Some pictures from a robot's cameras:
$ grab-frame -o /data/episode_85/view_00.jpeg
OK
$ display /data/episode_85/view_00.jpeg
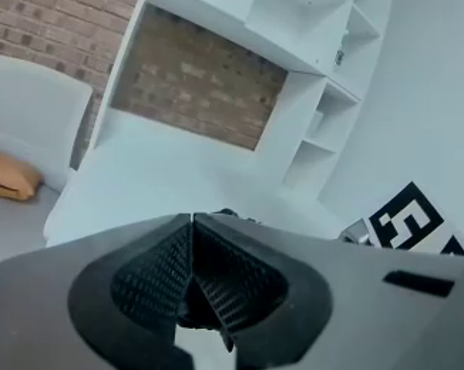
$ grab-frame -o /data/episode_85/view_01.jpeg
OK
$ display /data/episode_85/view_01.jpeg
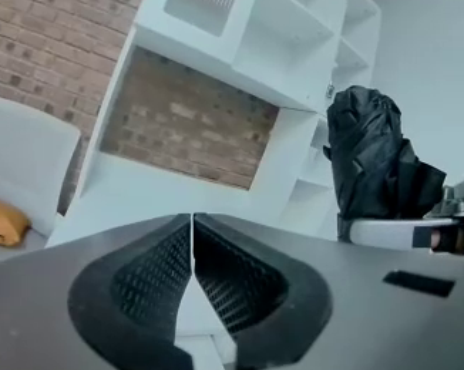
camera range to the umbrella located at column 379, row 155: 0.194 metres
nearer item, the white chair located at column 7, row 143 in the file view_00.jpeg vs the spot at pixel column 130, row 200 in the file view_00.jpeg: the spot at pixel column 130, row 200 in the file view_00.jpeg
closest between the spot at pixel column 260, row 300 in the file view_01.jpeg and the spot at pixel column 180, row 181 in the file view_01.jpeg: the spot at pixel column 260, row 300 in the file view_01.jpeg
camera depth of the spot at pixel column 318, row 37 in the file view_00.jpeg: 0.733 metres
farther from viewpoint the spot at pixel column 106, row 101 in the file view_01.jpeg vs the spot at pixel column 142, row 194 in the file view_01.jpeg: the spot at pixel column 142, row 194 in the file view_01.jpeg
